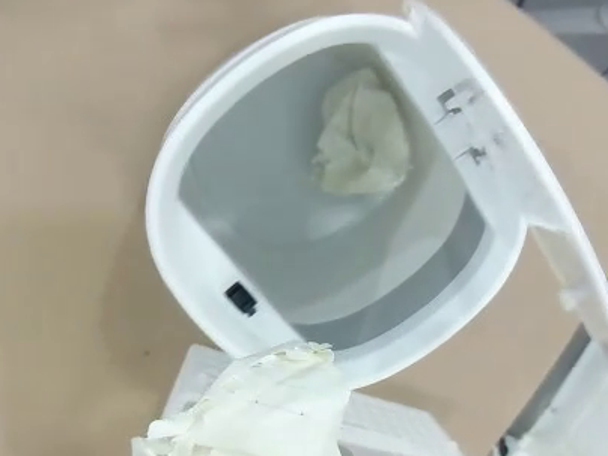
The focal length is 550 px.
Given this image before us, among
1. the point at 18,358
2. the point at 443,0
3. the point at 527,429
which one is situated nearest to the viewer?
the point at 443,0

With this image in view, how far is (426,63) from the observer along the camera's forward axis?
0.183 meters

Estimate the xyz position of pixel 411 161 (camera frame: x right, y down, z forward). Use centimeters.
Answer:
(5.9, -3.7, 30.0)

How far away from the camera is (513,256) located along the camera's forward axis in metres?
0.207

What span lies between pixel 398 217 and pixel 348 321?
0.077 m

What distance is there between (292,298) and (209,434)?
9.28 inches

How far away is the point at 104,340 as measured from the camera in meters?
0.336

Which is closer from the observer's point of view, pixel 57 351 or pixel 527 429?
pixel 57 351

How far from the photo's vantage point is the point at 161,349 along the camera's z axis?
1.129ft

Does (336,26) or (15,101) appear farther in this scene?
(15,101)

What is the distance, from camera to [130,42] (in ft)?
0.925

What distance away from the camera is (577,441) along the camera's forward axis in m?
1.358

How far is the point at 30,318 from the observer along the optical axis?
321 millimetres

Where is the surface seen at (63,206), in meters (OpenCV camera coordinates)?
(-0.141, -0.015, 0.304)

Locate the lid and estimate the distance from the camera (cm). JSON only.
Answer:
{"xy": [533, 211], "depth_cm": 19.5}

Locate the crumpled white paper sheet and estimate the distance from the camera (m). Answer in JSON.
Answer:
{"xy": [255, 437], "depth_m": 0.100}

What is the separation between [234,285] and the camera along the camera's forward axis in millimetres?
199

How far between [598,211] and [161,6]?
1.071 ft

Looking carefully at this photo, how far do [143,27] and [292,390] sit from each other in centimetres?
23.9
